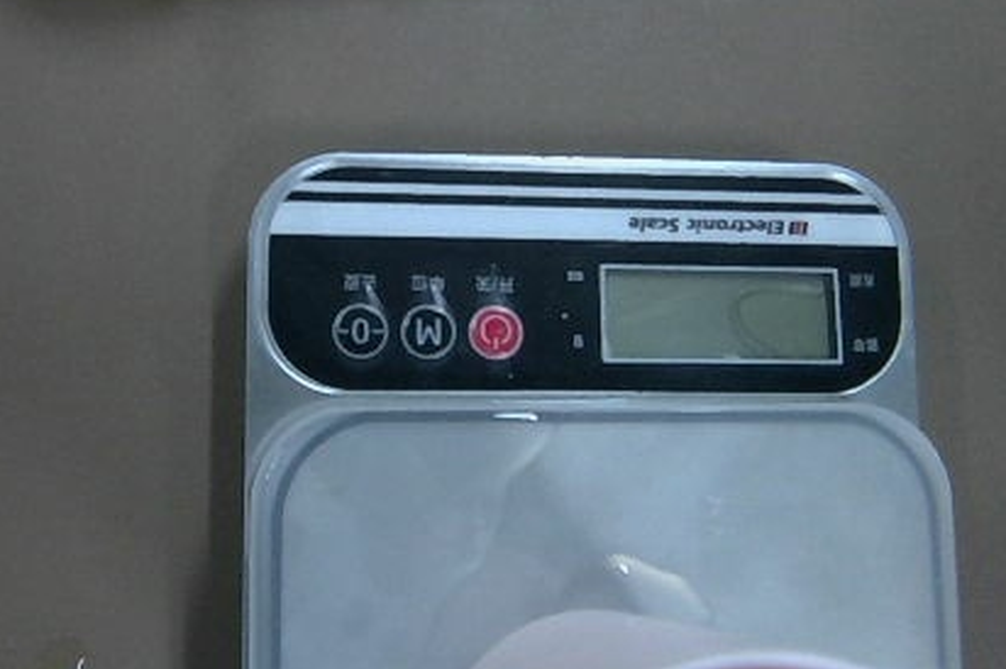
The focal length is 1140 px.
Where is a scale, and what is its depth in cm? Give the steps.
Position in the image: (555, 384)
Endpoints: (247, 510), (948, 510)
Size in the image = 948 − 247 = 701 px
True size ≈ 14.2 cm
Distance from the camera = focal length × true size / size in the image = 1140 × 14.2 / 701 = 23.1 cm
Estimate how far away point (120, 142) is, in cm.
25.9
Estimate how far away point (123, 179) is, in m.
0.258
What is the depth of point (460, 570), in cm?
22.0
